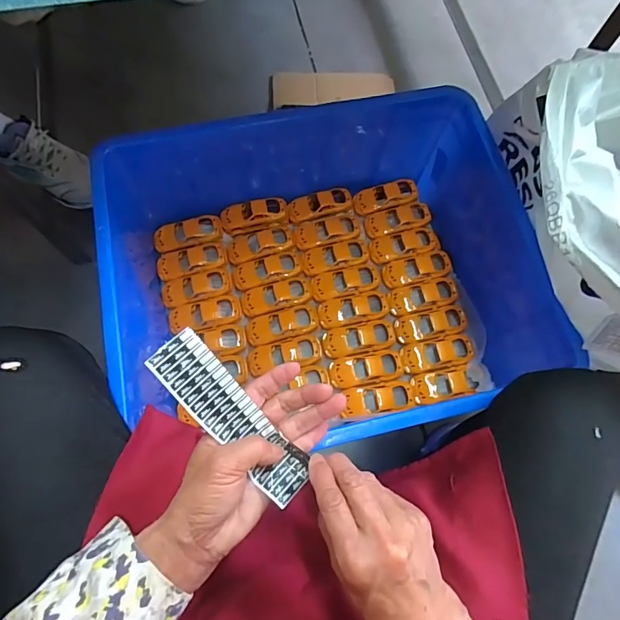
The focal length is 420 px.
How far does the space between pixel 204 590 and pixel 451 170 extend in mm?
728

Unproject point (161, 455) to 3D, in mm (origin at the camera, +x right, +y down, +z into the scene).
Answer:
(-148, 146, 415)

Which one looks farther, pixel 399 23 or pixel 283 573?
pixel 399 23

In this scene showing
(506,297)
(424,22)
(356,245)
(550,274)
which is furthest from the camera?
(424,22)

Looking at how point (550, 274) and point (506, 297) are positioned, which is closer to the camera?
point (550, 274)

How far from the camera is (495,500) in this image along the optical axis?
384mm

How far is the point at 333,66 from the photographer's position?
3.767 ft

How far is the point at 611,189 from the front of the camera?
1.410 feet

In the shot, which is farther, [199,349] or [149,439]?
[149,439]

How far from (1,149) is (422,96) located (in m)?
0.718

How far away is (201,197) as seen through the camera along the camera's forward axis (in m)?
0.823

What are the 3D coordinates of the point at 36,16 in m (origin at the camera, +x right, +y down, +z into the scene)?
(-0.616, -0.661, 0.936)

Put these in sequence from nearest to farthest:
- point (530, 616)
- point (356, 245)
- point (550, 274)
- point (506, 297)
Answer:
point (530, 616)
point (550, 274)
point (506, 297)
point (356, 245)

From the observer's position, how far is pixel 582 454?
0.382m

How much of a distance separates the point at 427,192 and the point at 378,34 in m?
0.669

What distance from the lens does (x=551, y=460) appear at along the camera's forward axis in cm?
37.6

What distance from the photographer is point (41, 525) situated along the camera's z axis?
314 mm

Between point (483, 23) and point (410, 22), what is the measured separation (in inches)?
9.08

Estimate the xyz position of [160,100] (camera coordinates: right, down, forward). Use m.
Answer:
(-0.389, -0.542, 1.075)

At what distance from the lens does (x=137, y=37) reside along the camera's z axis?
109.1 cm

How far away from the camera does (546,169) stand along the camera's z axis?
0.447 meters

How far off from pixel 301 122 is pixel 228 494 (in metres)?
0.712

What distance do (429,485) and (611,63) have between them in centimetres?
56.1
